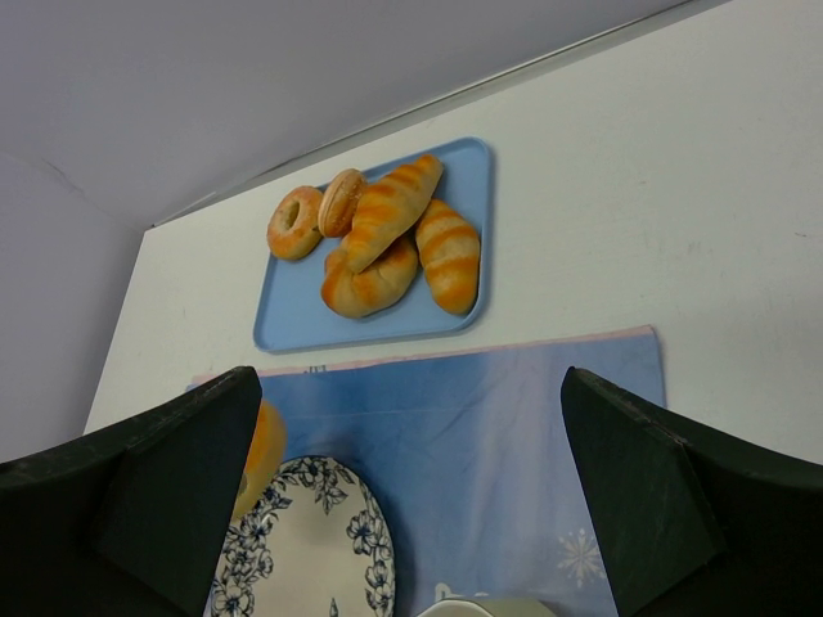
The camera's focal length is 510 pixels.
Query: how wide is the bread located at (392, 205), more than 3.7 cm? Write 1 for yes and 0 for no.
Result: 1
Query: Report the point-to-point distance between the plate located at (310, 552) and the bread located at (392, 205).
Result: About 33.0 cm.
